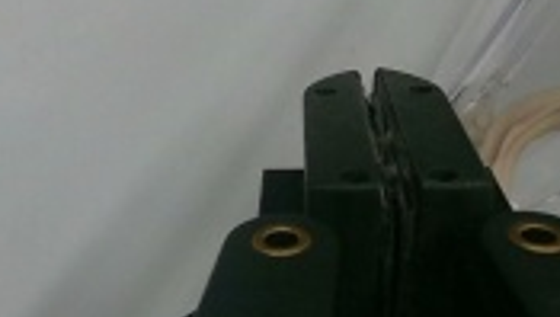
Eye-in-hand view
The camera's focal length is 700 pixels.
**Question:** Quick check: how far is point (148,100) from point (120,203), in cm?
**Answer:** Around 4.1 cm.

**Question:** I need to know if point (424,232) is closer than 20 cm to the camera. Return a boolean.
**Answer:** True

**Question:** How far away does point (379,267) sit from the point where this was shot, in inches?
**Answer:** That's 3.4 in.

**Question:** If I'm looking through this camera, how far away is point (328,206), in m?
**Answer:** Somewhere near 0.085 m.

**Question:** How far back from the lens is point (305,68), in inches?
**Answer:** Around 10.6 in.

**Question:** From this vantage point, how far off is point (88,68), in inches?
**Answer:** Point (88,68) sits about 10.0 in away.

